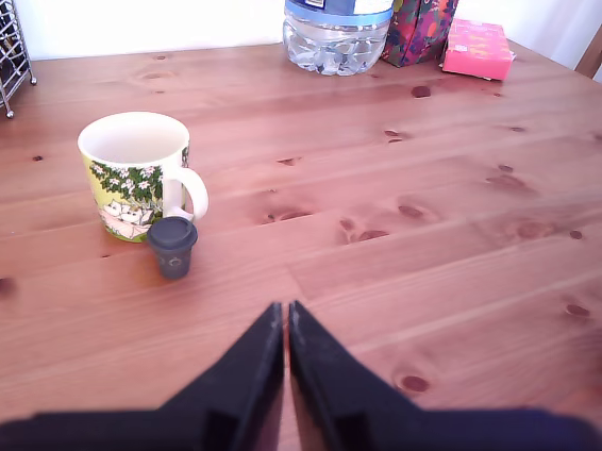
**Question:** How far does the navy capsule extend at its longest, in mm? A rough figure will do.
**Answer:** About 42 mm

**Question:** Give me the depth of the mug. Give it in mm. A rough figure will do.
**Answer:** About 317 mm

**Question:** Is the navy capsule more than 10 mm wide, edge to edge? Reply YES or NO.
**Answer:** YES

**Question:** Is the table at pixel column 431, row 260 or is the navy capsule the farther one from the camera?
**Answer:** The table

